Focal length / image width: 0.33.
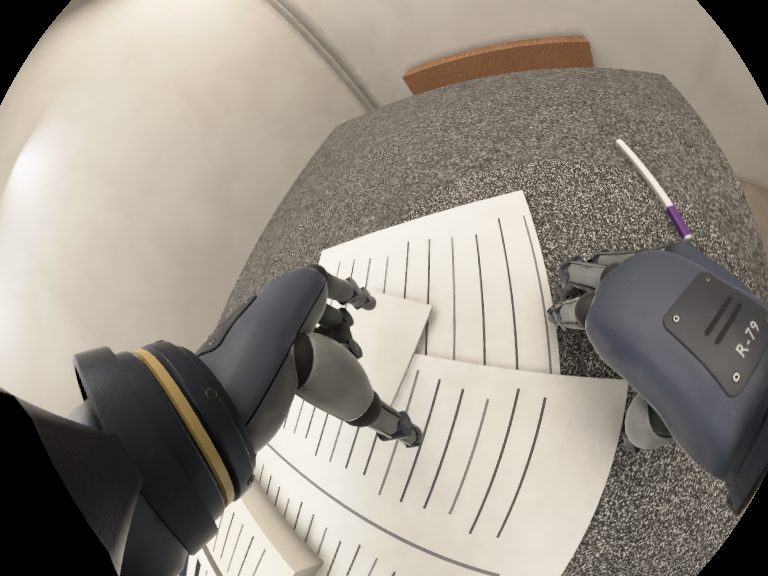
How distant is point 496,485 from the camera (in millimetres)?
142

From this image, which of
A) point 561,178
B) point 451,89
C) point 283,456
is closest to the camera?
point 561,178

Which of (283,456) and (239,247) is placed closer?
(283,456)

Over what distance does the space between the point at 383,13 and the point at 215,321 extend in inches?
63.16

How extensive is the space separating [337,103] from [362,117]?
732 millimetres

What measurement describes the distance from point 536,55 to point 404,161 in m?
0.956

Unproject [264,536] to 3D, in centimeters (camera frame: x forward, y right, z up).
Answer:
(16.9, -13.6, -28.3)

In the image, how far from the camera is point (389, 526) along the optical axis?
0.536 feet

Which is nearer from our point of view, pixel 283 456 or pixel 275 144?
pixel 283 456

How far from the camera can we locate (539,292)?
196mm

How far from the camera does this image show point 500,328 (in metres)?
0.204

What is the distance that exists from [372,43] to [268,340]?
1.535 metres

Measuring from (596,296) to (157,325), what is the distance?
3.677 ft

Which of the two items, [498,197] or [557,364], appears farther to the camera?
[498,197]

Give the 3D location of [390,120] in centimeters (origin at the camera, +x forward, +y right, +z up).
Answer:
(52.9, 1.6, 40.6)

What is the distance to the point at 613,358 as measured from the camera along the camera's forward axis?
65 millimetres

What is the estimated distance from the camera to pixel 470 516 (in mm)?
138

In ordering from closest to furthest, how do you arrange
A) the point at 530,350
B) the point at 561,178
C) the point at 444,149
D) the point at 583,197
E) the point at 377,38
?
the point at 530,350 < the point at 583,197 < the point at 561,178 < the point at 444,149 < the point at 377,38

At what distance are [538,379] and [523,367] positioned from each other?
17mm

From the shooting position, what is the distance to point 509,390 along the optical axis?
17.4 cm

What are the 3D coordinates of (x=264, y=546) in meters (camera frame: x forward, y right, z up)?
(0.162, -0.138, -0.298)

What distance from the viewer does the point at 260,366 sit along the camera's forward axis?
0.073 m

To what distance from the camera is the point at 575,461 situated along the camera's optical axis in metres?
0.118
